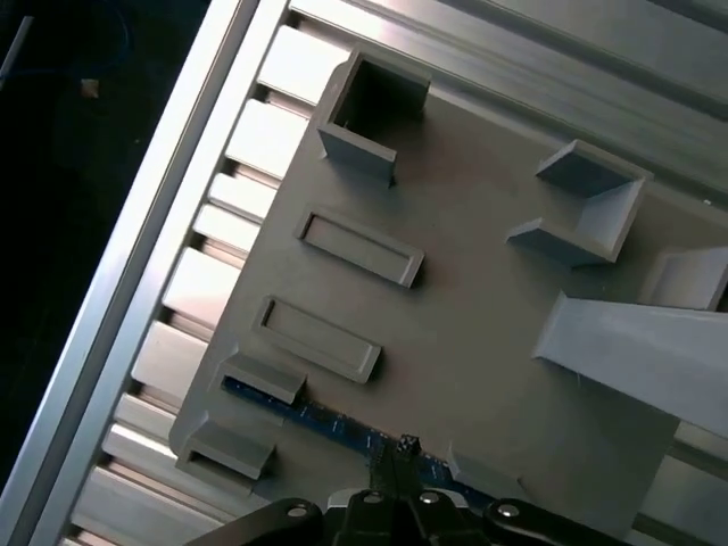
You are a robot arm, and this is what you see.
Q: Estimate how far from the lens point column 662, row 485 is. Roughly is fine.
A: Its depth is about 22cm.
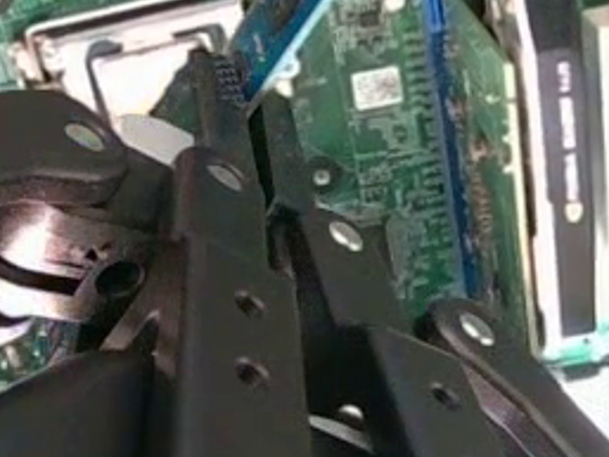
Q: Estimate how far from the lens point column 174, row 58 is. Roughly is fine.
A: Its depth is about 25cm.
